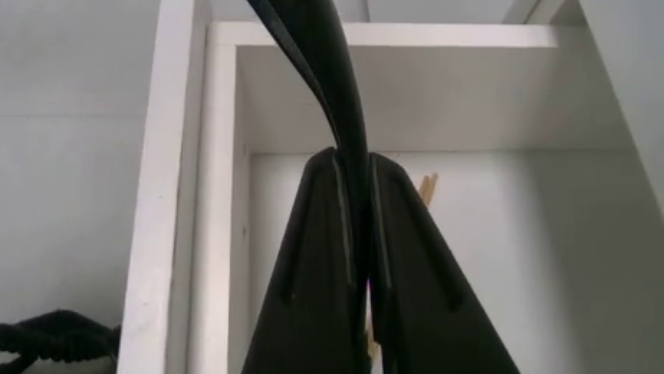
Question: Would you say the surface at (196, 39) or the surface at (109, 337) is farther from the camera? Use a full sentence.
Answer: Of the surface at (196, 39) and the surface at (109, 337), the one with the larger depth is the surface at (109, 337).

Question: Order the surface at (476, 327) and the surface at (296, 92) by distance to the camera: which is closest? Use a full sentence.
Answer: Between the surface at (476, 327) and the surface at (296, 92), the lens is nearest to the surface at (476, 327).

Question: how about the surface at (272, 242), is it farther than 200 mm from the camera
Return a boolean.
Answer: True

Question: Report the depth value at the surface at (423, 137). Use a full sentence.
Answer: The camera is separated from the surface at (423, 137) by 382 mm.

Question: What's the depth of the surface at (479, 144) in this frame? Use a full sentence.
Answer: Measured from the camera, the surface at (479, 144) is 398 mm away.

